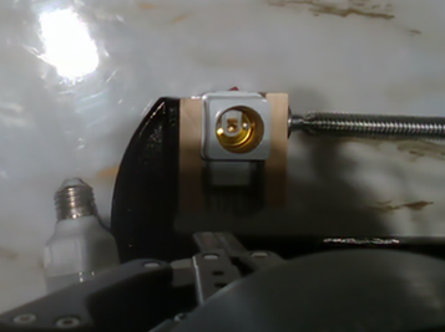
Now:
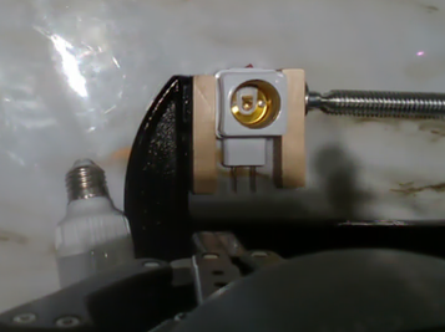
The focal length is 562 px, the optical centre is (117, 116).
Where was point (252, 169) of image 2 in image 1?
[236, 189]
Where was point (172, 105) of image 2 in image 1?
[159, 126]
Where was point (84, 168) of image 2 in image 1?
[72, 188]
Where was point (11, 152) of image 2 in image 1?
[1, 169]
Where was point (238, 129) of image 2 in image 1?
[222, 154]
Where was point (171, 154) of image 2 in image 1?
[158, 174]
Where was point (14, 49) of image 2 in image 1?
[4, 68]
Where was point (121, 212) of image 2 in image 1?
[108, 230]
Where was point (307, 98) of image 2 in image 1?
[290, 121]
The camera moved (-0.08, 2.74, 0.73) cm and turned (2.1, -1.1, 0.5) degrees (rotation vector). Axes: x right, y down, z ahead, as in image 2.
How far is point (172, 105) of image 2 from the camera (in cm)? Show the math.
Same point in image 1: (159, 126)
Lens distortion: small
Corrected for the turn = (159, 126) rotated by (-2.1, 1.1, -0.5) degrees = (170, 146)
Shift in y = 146 - 105 = 41 px
Pixels from centre = 146 - 116 = 30 px
Depth = (focal length * move down - pixels from centre * move ahead) / shift = (562 * 2.74 - 30 * 0.73) / 41 = (1539.88 - 21.9) / 41 = 1517.98 / 41 = 37.0 cm
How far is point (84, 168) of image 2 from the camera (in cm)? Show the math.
Same point in image 1: (72, 188)
Lens distortion: small
Corrected for the turn = (72, 188) rotated by (-2.1, 1.1, -0.5) degrees = (83, 209)
Shift in y = 209 - 168 = 41 px
Pixels from centre = 209 - 116 = 93 px
Depth = (focal length * move down - pixels from centre * move ahead) / shift = (562 * 2.74 - 93 * 0.73) / 41 = (1539.88 - 67.89) / 41 = 1471.99 / 41 = 35.9 cm
